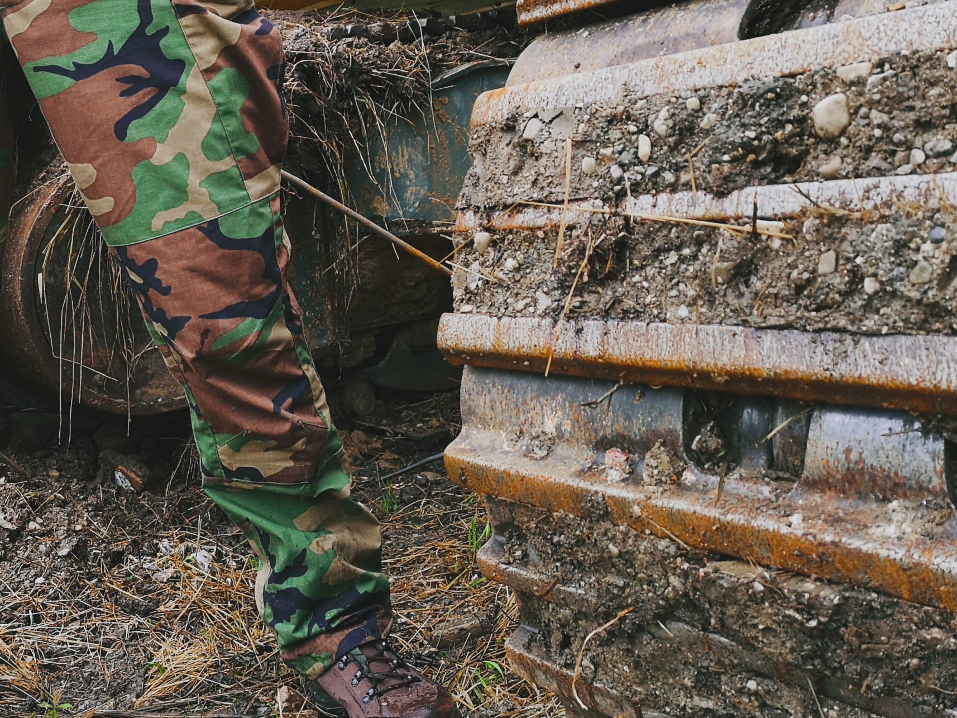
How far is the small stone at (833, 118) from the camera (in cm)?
85.4
